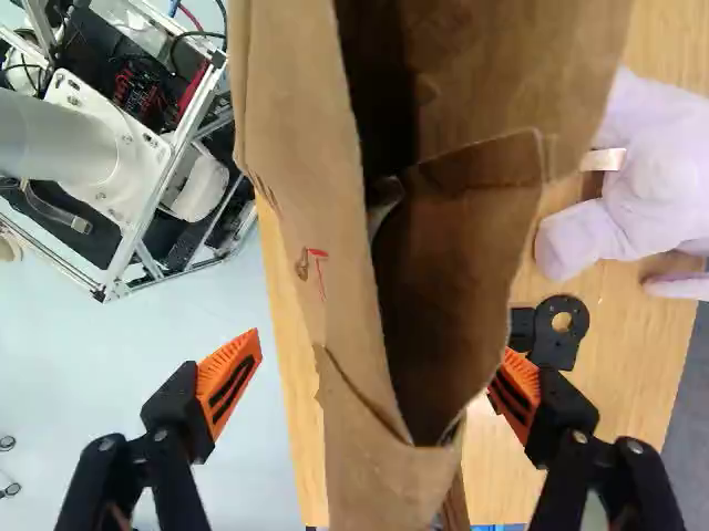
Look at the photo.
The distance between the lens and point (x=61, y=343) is 1177 millimetres.
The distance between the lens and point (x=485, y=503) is 444 millimetres.
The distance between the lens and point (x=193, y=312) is 1126 millimetres.
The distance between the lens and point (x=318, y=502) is 439 millimetres.
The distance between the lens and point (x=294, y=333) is 360 millimetres.
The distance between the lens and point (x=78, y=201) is 532 millimetres.
